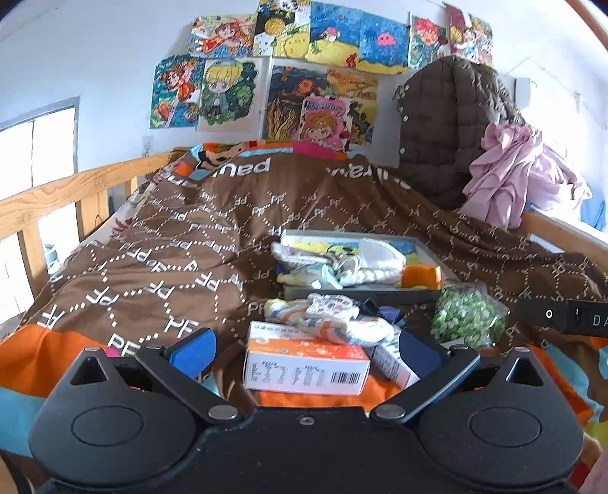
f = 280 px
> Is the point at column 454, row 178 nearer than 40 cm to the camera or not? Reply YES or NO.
NO.
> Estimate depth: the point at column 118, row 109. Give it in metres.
1.047 m.
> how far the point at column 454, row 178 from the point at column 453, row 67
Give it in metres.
0.474 m.
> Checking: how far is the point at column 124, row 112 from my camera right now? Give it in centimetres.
106.0 cm.
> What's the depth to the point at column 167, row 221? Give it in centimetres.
55.0 cm.
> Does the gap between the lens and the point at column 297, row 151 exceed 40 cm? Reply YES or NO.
YES.
